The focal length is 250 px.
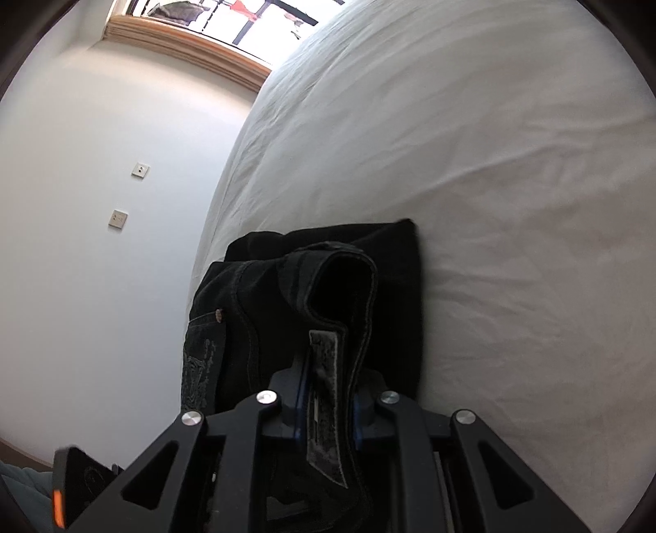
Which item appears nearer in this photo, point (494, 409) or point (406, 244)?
point (494, 409)

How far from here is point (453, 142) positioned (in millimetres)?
121

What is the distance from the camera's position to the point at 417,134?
143mm

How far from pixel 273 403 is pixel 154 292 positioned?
4.451ft

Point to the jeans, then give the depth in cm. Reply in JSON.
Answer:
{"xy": [385, 286], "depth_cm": 11.8}

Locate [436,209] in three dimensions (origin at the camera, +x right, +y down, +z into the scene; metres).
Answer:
(0.055, -0.038, 0.120)

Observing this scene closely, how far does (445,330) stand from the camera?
0.10 m

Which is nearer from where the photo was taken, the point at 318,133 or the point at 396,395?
the point at 396,395

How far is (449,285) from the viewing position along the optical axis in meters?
0.11

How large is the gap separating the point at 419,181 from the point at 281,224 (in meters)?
0.15

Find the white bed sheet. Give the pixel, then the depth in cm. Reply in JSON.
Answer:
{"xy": [492, 163], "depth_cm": 9.8}

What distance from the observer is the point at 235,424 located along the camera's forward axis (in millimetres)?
65

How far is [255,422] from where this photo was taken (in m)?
0.07

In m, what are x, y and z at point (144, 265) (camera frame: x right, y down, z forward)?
(-0.979, -0.090, 1.073)

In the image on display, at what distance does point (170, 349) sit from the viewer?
109.4 cm

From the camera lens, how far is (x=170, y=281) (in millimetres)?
1174

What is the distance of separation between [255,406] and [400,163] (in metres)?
0.16

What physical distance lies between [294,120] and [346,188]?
0.746ft

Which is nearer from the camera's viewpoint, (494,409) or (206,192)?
(494,409)
